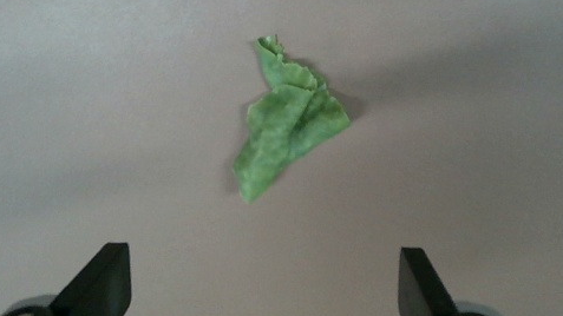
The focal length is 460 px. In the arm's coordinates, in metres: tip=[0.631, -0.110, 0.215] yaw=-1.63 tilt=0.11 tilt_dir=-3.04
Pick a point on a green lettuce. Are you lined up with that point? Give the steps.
Green lettuce: pixel (296, 116)
Where the gripper would land: (276, 126)
Gap right in the image ≈ 0.017 m
Gap up in the image ≈ 0.007 m
Image right, in the arm's axes = (cos(yaw), sin(yaw)) = (cos(-1.63), sin(-1.63)) = (-0.059, -0.998)
Image up, in the arm's axes = (-sin(yaw), cos(yaw)) = (0.998, -0.059)
Move = gap right × image right + gap up × image up = 0.017 × (-0.059, -0.998) + 0.007 × (0.998, -0.059) = (0.006, -0.017) m
Target = tip + move = (0.631, -0.110) + (0.006, -0.017) = (0.637, -0.127) m
Length of the move = √(0.006² + (-0.017)²) = 0.018 m
Lined up (within 0.02 m)? 0.018 < 0.02, so yes
